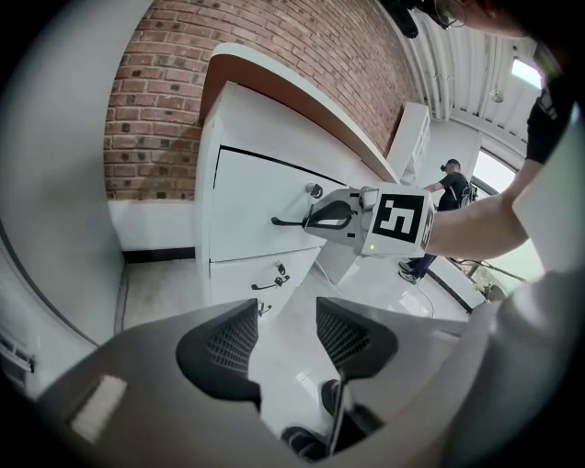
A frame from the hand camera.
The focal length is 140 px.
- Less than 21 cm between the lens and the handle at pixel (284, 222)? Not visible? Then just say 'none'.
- no
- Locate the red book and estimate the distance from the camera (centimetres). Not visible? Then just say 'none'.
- none
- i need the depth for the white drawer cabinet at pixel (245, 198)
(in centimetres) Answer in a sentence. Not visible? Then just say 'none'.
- I'd say 20.7 cm.
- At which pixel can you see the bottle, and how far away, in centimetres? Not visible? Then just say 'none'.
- none
